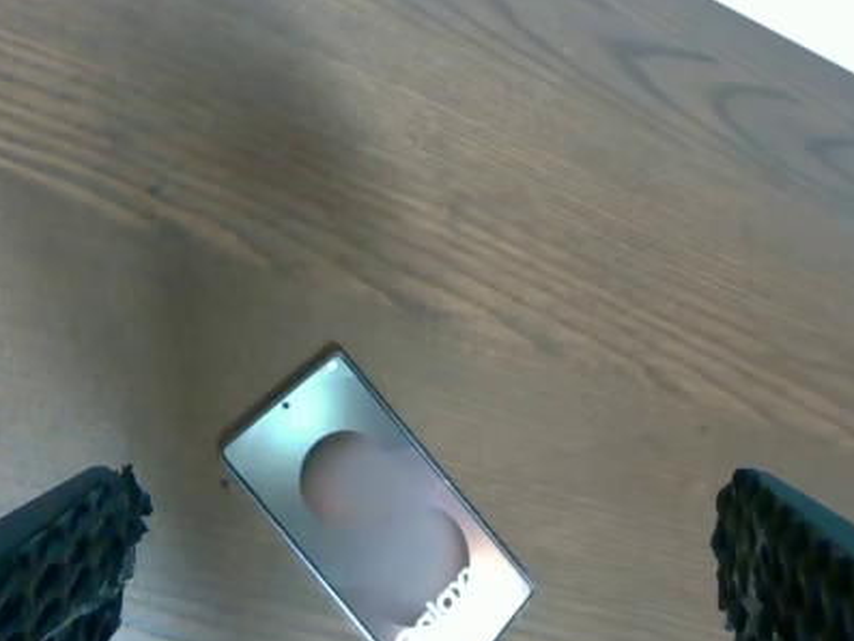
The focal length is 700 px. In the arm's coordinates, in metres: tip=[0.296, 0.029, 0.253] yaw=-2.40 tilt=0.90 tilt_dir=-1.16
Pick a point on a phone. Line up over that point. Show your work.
Phone: at (375, 519)
Going straight down, the gripper lands at: (208, 529)
Offset right in the image ≈ 0.079 m
Offset up in the image ≈ 0.006 m
Image right, in the arm's axes = (cos(yaw), sin(yaw)) = (cos(-2.40), sin(-2.40)) = (-0.737, -0.675)
Image up, in the arm's axes = (-sin(yaw), cos(yaw)) = (0.675, -0.737)
Move = offset right × image right + offset up × image up = 0.079 × (-0.737, -0.675) + 0.006 × (0.675, -0.737) = (-0.054, -0.058) m
Target = tip + move = (0.296, 0.029) + (-0.054, -0.058) = (0.242, -0.029) m
Distance to move = √((-0.054)² + (-0.058)²) = 0.079 m
Lined up before the move (within 0.02 m)? 0.079 ≥ 0.02, so no
